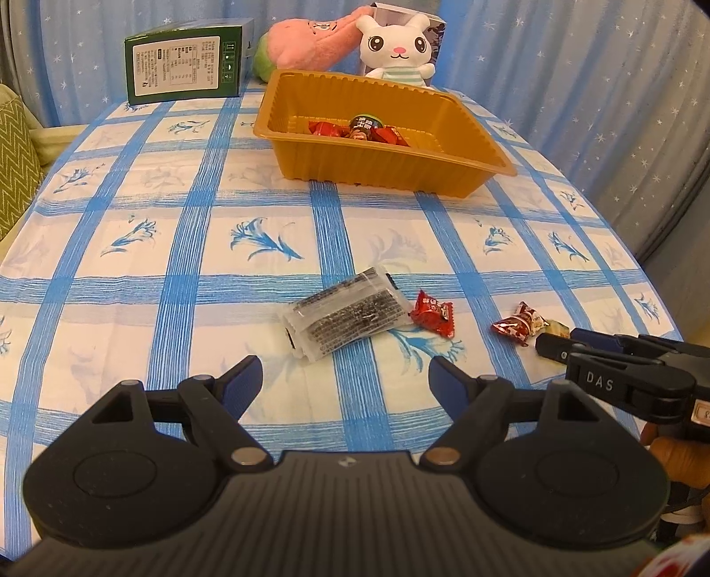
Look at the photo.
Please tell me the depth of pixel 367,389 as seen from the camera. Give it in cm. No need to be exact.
20 cm
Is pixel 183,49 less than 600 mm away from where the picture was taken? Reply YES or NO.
YES
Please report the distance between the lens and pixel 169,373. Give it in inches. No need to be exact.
7 in
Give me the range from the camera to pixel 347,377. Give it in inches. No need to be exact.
8 in
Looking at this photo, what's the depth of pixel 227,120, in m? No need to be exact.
0.40 m
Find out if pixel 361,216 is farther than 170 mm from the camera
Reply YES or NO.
YES
